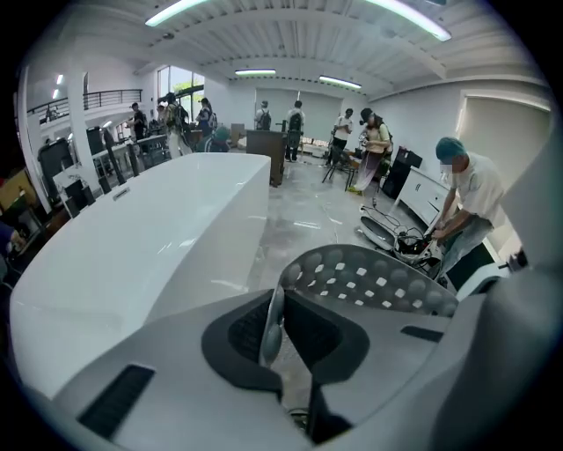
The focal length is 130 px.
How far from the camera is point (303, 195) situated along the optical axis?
1763 mm

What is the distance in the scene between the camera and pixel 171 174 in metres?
0.718

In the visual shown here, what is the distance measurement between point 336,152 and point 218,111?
5.593 metres

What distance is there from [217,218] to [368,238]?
1366mm

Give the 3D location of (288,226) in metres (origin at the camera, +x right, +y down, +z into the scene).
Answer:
(0.078, 0.002, 1.213)

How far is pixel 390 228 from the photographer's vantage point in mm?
1383

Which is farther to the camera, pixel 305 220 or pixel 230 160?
pixel 305 220

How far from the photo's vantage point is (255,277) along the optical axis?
78.9 centimetres

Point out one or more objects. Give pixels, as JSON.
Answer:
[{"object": "bathtub", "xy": [149, 238]}, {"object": "mat", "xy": [374, 281]}]

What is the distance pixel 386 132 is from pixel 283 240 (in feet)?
6.845

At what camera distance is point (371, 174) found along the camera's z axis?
1.834 meters

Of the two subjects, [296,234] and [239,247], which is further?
[296,234]

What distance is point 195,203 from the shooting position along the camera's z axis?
1.045m

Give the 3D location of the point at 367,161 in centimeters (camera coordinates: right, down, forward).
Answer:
(138.2, -102.6, 176.0)

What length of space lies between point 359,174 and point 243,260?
2.257m

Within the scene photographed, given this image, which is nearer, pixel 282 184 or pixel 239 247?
pixel 239 247

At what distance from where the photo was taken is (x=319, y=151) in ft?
15.738

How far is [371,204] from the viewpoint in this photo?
184.1 cm
